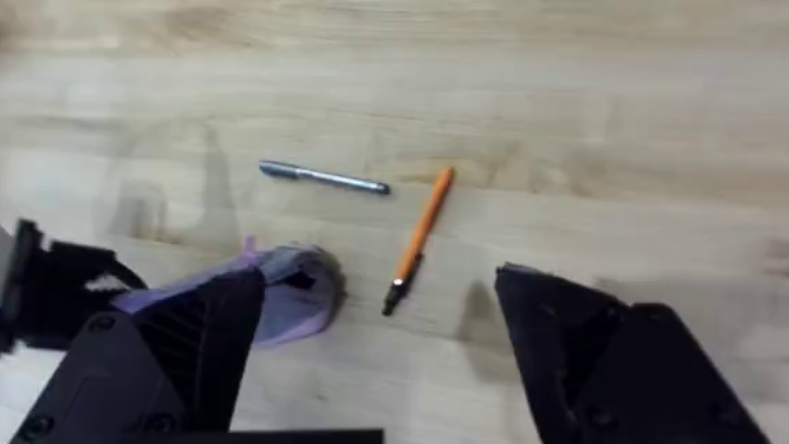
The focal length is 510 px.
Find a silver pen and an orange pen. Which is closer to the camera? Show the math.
Silver pen: pixel (276, 168), depth ≈ 51.6 cm
Orange pen: pixel (412, 258), depth ≈ 45.3 cm
Comparison: 45.3 < 51.6
Answer: orange pen
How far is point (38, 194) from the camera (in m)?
0.65
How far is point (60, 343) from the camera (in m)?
0.42
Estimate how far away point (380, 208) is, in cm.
48.0
